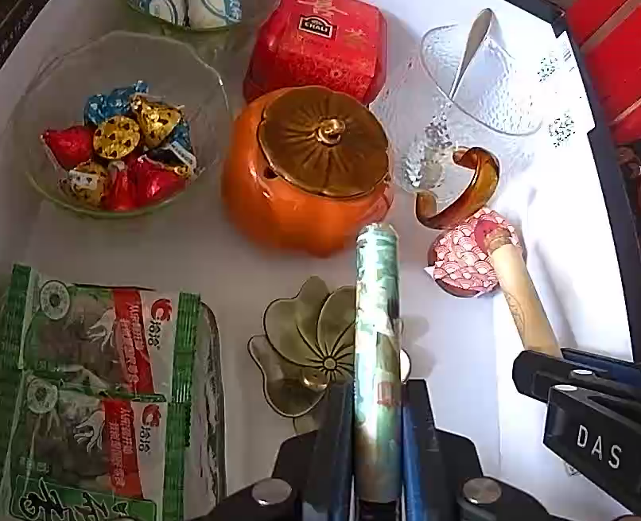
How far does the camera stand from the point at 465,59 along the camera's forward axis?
0.952ft

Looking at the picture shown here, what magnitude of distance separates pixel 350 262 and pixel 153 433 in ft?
0.456

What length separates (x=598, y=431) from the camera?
94 millimetres

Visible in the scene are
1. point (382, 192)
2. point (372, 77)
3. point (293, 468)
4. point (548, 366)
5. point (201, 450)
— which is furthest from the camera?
point (372, 77)

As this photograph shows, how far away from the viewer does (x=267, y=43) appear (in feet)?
0.810

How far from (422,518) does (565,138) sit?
0.247 m

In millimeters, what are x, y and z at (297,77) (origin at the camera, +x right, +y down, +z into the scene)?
(-14, -100, 257)

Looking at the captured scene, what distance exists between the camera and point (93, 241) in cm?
22.8

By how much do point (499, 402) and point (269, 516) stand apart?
8.95 inches

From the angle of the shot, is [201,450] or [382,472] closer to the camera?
[382,472]

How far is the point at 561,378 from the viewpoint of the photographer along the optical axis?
150 mm

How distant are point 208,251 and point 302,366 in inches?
2.93

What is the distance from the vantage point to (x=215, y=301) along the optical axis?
0.238 m

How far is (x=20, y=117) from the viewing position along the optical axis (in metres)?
0.167

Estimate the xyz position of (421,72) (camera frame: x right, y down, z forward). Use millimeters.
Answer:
(64, -126, 306)

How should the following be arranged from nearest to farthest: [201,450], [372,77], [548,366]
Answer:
[548,366], [201,450], [372,77]

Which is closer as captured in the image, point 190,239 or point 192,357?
point 192,357

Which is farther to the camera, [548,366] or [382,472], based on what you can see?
[548,366]

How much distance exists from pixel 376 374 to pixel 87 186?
0.136 metres

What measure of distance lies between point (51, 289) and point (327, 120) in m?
0.144

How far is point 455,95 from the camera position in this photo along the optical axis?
300mm

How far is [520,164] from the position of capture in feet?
0.961

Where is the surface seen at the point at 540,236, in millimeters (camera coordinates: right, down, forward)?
(125, -14, 261)
